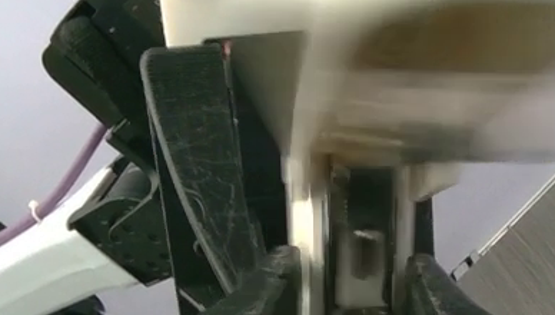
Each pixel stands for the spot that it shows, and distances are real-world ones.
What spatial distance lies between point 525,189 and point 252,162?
0.59 metres

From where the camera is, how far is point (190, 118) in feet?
0.58

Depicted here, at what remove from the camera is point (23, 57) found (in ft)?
2.09

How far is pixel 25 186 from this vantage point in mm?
669

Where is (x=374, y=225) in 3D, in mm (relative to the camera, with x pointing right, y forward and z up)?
(22, 136, -15)

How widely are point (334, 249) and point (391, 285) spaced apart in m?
0.02

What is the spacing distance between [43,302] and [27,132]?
28.2 cm

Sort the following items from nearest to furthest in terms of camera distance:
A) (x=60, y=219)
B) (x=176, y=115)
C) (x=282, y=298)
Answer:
(x=282, y=298)
(x=176, y=115)
(x=60, y=219)

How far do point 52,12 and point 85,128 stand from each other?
11.4cm

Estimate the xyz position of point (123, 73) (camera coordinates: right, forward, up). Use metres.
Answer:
(-0.062, 0.270, 0.034)

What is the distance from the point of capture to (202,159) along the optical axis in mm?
173

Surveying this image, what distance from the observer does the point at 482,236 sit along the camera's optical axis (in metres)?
0.74

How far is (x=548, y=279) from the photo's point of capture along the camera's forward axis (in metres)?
0.56

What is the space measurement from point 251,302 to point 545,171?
66.3 centimetres

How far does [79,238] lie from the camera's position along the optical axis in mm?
349

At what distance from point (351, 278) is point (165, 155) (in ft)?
0.22

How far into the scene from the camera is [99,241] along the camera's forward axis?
0.34 m

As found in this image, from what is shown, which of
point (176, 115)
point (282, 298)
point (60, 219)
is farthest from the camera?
point (60, 219)

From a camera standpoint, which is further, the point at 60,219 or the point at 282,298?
the point at 60,219

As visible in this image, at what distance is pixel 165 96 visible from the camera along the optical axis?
17.6 cm

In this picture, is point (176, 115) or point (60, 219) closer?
point (176, 115)

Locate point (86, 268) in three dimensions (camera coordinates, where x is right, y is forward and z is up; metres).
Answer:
(-0.108, 0.371, -0.064)
